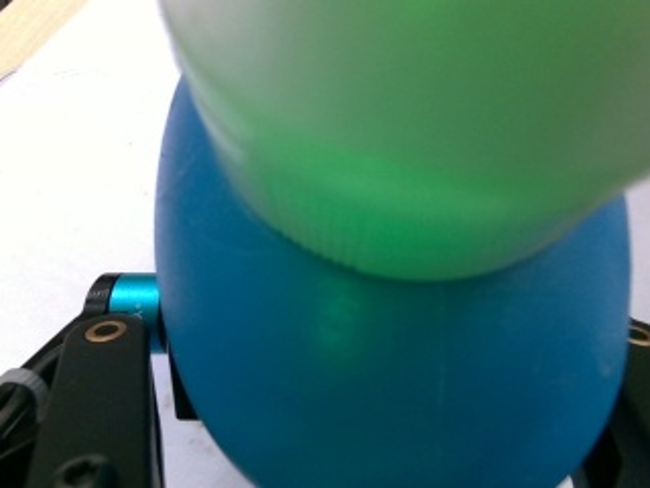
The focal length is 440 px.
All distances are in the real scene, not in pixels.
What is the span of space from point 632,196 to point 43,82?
42.6 cm

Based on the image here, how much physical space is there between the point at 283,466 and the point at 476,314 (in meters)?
0.03

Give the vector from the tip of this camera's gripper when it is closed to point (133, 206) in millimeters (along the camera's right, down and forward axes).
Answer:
(-129, -31, 166)

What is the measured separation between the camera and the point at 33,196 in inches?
11.03

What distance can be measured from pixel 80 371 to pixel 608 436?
0.08m

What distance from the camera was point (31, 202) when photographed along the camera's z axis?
10.95 inches

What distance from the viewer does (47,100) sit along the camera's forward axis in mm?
317

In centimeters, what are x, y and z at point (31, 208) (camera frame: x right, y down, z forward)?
(-19.2, -2.3, 27.6)

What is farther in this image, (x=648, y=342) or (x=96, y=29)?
(x=96, y=29)

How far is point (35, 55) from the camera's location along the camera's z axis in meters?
0.34

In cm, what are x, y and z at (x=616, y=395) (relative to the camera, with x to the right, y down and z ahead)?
(4.3, 2.2, 6.7)

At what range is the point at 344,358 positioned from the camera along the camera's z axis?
6.1 cm

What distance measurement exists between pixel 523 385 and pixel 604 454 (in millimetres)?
18

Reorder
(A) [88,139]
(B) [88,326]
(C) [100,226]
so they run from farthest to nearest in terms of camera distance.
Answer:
(A) [88,139] → (C) [100,226] → (B) [88,326]

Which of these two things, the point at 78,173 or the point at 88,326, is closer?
the point at 88,326

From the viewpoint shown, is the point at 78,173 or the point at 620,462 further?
the point at 78,173

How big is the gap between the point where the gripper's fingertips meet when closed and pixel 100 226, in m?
0.22

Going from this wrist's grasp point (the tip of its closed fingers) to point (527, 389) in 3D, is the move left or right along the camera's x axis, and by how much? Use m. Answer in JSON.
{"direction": "right", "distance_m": 0.023}

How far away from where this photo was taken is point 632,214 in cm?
28.6

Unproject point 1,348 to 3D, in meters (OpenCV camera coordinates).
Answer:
(-0.183, 0.059, 0.237)

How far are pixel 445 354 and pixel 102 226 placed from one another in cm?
26.5

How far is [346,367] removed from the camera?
0.06 meters

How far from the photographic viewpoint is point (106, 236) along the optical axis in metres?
0.27

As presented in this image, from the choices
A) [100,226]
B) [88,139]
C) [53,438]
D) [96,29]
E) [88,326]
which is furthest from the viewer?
[96,29]

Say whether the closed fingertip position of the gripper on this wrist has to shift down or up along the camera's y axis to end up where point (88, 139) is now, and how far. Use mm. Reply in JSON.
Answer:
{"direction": "up", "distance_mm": 81}

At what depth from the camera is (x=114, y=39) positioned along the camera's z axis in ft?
1.14

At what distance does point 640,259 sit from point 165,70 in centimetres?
35.1
